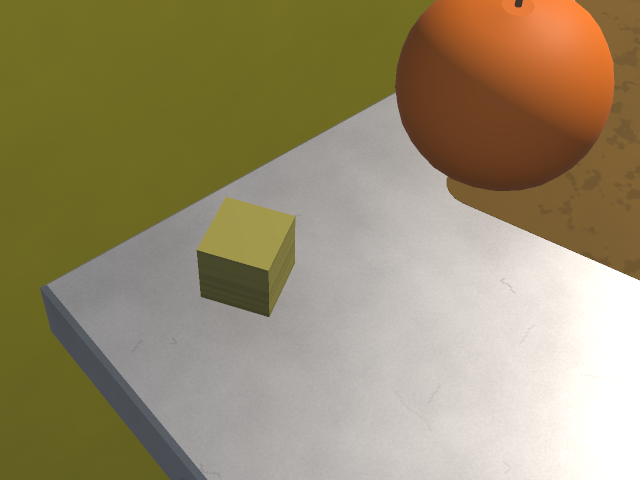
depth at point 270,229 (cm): 40
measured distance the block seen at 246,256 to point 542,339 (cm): 10
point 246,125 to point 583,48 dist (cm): 34
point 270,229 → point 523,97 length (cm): 9
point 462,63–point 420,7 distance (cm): 37
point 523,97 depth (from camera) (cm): 39
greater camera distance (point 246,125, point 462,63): point 246,125
